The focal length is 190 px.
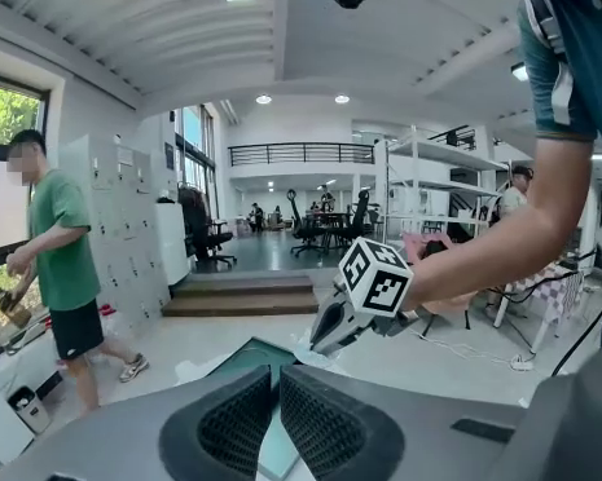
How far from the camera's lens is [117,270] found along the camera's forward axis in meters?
1.300

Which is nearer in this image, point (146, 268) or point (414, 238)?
point (146, 268)

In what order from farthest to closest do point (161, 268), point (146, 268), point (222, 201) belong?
point (222, 201) → point (161, 268) → point (146, 268)

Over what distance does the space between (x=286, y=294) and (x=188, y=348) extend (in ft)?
4.585

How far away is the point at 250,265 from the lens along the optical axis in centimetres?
320.4

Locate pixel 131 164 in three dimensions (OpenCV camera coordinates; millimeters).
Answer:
(-1716, -866, 1567)

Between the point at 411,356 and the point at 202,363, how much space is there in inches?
71.44

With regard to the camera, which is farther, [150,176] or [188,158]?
[188,158]

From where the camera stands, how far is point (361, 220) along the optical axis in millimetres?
3912

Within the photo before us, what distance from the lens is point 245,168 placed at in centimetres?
767.9

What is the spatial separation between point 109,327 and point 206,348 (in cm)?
87.4

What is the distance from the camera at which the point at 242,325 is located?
1940 mm

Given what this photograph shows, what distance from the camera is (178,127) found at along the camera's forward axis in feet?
13.635

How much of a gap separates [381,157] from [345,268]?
9224 millimetres

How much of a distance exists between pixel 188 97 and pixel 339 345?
10.837ft

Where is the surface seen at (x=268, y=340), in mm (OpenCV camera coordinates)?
(-297, 963, 1698)

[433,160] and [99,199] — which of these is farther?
[433,160]

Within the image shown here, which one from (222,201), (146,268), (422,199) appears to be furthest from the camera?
(222,201)

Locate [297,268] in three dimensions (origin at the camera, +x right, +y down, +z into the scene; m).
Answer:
(-0.057, 0.438, 3.074)

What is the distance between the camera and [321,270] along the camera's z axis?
3018mm

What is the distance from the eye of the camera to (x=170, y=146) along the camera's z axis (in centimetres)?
322.4

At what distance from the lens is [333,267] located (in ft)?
10.312

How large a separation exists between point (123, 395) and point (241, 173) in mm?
7990
